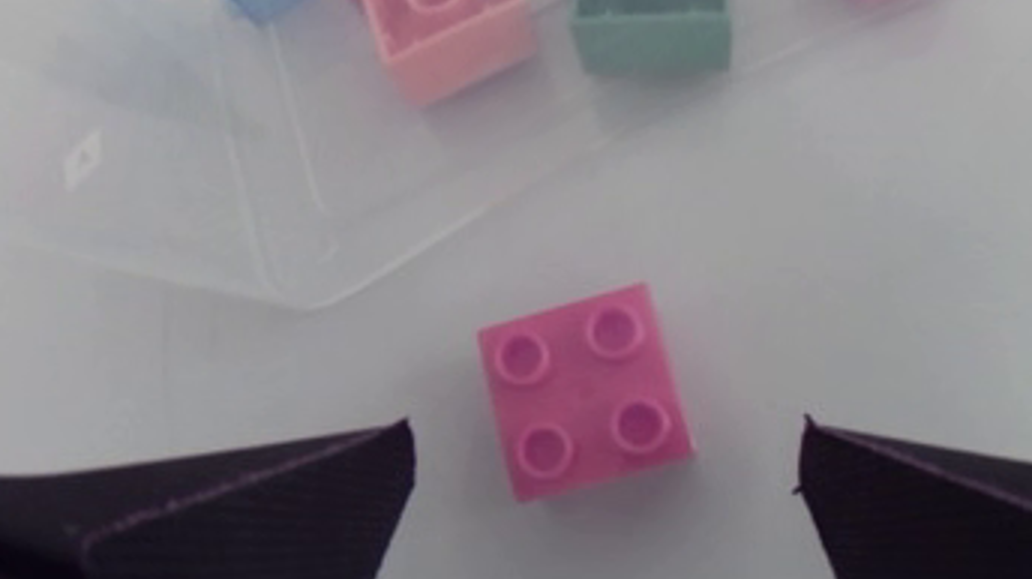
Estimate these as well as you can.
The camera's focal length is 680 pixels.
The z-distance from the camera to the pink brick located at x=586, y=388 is 11 centimetres.
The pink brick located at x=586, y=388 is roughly 3 centimetres across.
